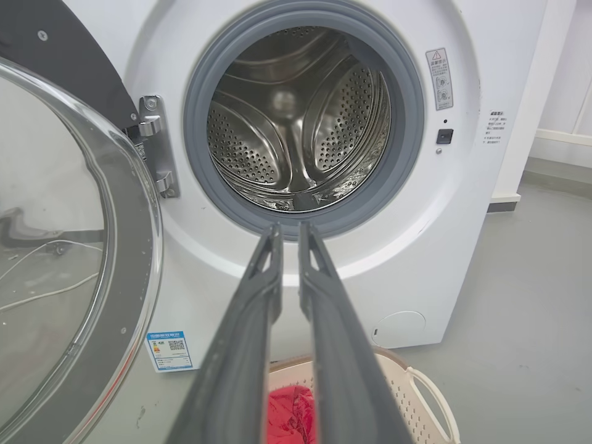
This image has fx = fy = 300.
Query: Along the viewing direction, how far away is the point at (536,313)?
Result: Roughly 77.5 centimetres.
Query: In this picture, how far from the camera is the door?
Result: Roughly 27.5 centimetres.
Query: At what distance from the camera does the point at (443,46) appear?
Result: Roughly 38.4 centimetres.
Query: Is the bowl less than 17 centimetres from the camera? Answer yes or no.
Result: No bowl visible.
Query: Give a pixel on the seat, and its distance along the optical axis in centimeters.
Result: Not in this picture.
